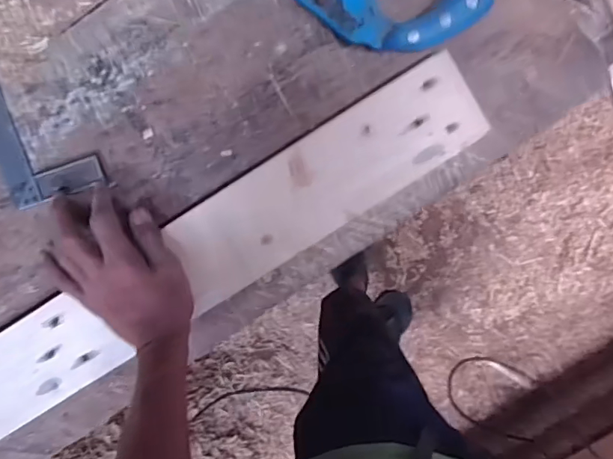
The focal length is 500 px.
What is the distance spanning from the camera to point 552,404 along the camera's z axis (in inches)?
51.71

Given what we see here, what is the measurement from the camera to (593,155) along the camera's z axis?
1203mm

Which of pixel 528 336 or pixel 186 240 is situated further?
pixel 528 336

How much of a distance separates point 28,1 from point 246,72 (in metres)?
0.231

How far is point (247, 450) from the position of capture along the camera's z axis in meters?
1.213

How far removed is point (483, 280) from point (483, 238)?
0.112 meters

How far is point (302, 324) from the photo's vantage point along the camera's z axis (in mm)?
1306

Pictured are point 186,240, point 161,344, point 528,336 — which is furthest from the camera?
point 528,336

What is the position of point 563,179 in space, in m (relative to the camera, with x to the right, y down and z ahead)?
(0.606, -0.120, 1.219)

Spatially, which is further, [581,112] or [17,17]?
[581,112]

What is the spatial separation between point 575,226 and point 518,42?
2.931 feet

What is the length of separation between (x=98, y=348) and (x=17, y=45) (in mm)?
322

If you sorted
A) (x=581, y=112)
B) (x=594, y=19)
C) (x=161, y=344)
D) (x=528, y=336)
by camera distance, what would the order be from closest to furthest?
(x=161, y=344) → (x=594, y=19) → (x=581, y=112) → (x=528, y=336)

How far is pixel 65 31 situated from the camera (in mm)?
481

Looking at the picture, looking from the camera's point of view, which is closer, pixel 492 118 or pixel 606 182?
pixel 492 118

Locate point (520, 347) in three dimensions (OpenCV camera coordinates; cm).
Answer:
(54.9, 30.4, 131.5)

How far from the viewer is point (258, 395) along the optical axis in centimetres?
124.9

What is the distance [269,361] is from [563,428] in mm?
774

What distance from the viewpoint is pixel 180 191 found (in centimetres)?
51.1

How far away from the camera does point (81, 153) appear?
19.50 inches

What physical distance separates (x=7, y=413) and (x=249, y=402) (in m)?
0.786

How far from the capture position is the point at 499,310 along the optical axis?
4.278 ft

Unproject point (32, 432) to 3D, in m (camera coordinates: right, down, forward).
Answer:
(-0.302, 0.224, 0.526)
